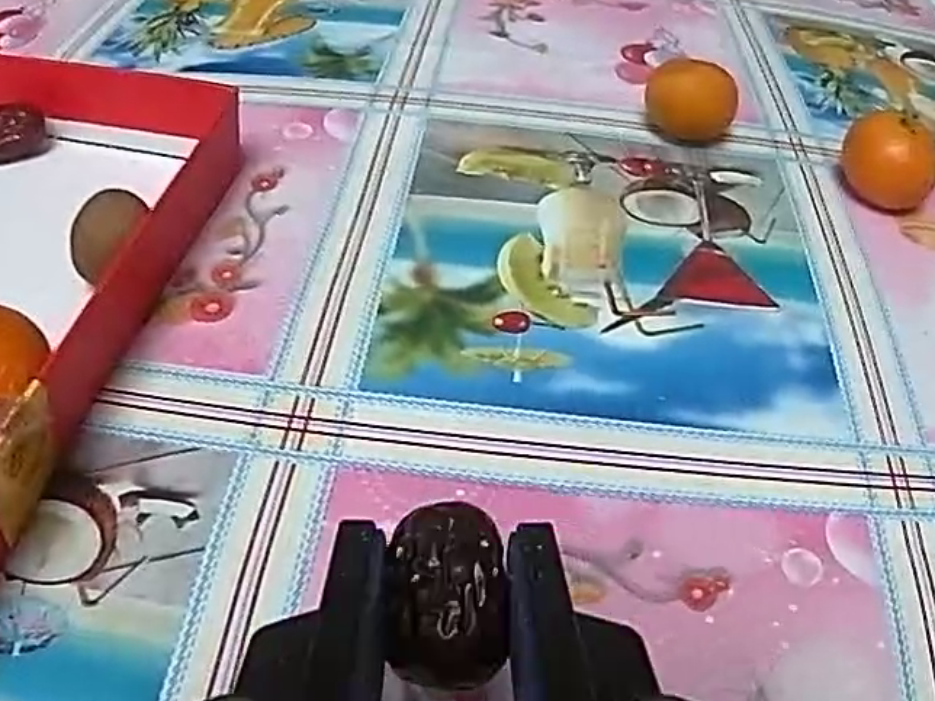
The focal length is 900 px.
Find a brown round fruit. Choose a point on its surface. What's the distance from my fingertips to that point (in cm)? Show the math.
Where the fingertips would meet: pixel (442, 549), depth ≈ 13.1 cm
Brown round fruit: pixel (108, 232), depth ≈ 21.6 cm
Ahead = object depth − fingertip depth = 21.6 − 13.1 = 8.5 cm
Right of the fingertips ≈ -8.5 cm
Down from the fingertips ≈ -5.6 cm
Total distance = √(ahead² + right² + down²) = √(8.5² + (-8.5)² + (-5.6)²) = 13.3 cm
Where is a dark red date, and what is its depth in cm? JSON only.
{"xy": [449, 595], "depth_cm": 10.8}
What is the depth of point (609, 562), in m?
0.178
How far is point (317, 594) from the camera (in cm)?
17.0
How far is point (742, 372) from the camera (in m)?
0.221
